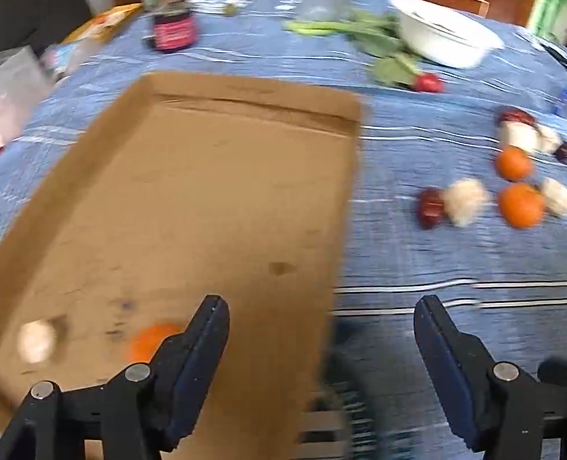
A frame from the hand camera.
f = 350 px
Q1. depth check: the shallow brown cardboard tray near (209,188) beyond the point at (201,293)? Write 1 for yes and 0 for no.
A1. 1

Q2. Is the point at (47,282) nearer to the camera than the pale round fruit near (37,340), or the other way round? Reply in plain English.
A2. The pale round fruit near (37,340) is closer.

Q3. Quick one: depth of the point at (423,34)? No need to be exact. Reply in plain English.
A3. Around 338 mm.

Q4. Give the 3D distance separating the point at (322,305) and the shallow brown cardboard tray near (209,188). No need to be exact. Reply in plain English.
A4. Just about 117 mm.

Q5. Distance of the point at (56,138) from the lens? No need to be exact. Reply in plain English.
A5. Estimated at 285 mm.

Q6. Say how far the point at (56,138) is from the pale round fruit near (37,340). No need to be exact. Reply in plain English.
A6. Roughly 210 mm.

